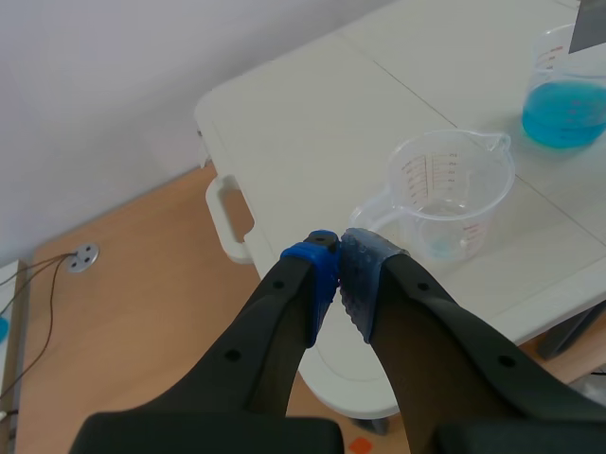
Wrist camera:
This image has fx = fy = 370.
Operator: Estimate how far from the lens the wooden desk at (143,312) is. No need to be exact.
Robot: It's 64 cm away.
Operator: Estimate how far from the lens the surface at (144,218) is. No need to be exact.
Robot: It's 78 cm away.
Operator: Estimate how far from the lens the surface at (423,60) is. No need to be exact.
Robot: It's 51 cm away.
